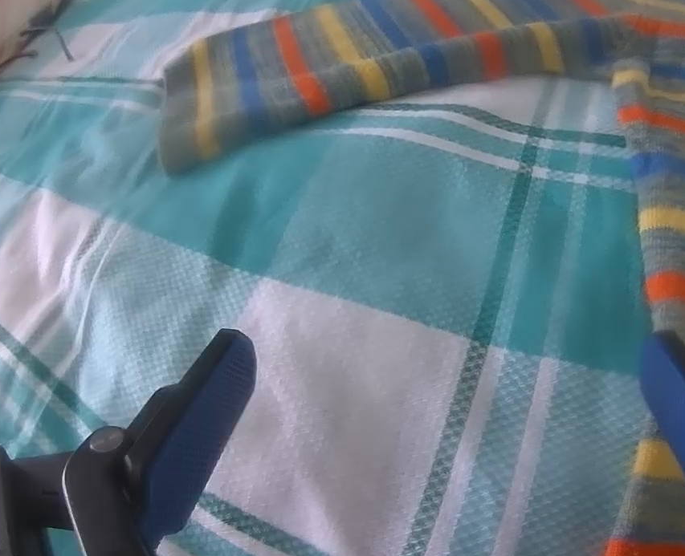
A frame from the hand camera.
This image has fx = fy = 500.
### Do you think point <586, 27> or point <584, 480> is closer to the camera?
point <584, 480>

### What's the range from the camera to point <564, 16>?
approx. 205 mm

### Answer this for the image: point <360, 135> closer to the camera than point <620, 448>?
no

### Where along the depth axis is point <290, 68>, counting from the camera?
approx. 233 mm

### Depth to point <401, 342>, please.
approx. 145 mm

